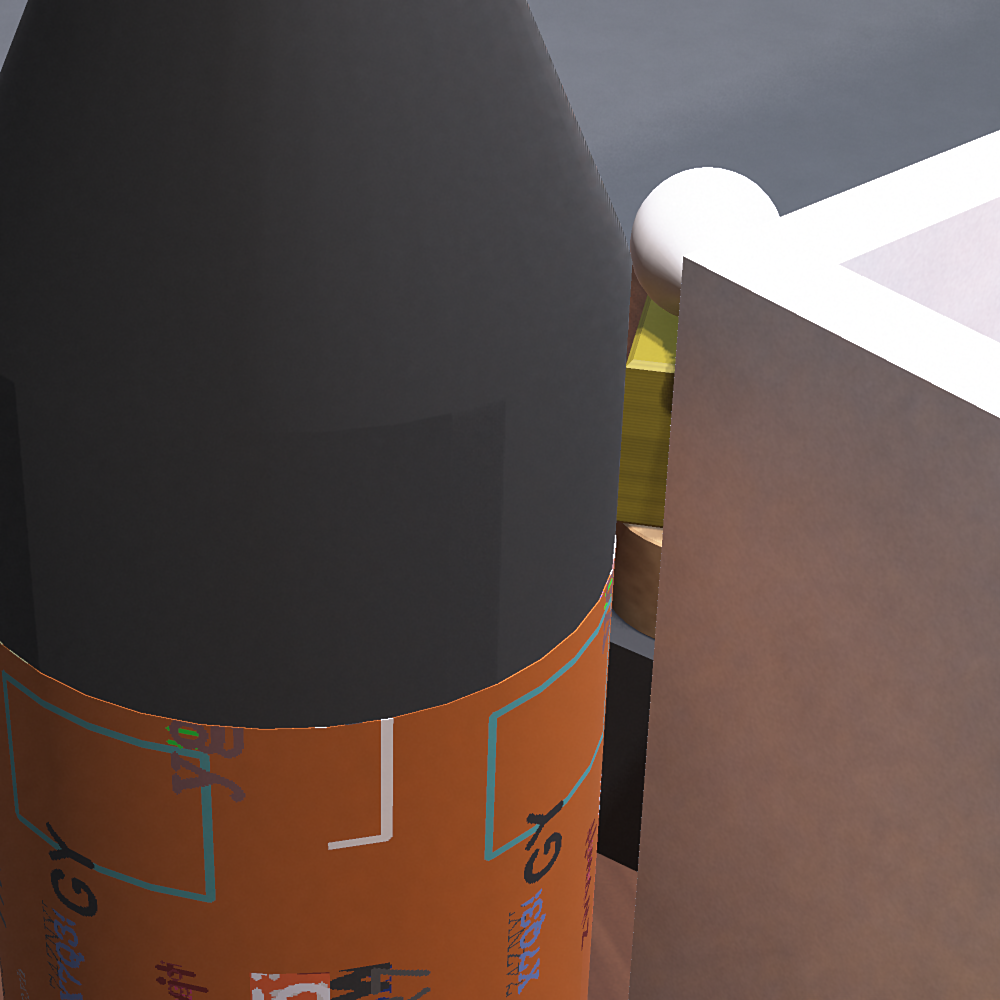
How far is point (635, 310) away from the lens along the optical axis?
2.170ft

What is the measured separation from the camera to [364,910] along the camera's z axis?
0.28m

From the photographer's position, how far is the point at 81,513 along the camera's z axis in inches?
10.05

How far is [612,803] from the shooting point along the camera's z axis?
0.47m

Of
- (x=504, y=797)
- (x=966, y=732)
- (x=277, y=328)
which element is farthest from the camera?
(x=966, y=732)

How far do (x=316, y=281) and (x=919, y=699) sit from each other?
0.10 m

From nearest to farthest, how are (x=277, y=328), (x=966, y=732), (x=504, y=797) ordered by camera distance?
(x=277, y=328), (x=504, y=797), (x=966, y=732)

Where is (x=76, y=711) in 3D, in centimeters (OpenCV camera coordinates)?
(-4.5, 2.3, 27.0)

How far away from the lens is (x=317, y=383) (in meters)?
0.24

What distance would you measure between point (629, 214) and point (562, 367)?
2.04 metres

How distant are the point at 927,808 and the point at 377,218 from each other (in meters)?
0.12

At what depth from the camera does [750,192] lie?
429mm

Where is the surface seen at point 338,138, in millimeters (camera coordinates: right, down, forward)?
(-15, -34, 241)

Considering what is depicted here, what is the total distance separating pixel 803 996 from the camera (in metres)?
0.35

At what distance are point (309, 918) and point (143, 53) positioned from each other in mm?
97

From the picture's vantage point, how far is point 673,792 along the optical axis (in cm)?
35.4

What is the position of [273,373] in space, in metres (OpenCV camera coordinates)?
(-0.022, -0.012, 0.244)

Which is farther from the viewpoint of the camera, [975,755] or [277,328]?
[975,755]

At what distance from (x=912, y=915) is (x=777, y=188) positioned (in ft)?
6.72

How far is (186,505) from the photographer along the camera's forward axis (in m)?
0.25

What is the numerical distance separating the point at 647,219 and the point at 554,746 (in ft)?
0.54

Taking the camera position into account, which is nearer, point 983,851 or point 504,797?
point 504,797

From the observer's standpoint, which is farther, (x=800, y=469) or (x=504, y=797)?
(x=800, y=469)
